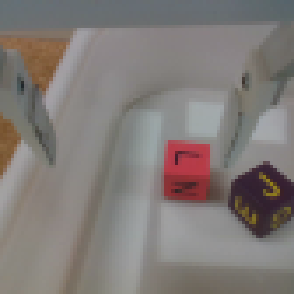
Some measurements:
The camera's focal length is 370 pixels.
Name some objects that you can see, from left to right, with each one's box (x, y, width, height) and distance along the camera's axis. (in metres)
1. white plastic tray: [0, 24, 294, 270]; 0.293 m
2. red letter cube: [164, 140, 46, 60]; 0.281 m
3. dark purple letter cube: [228, 161, 66, 77]; 0.261 m

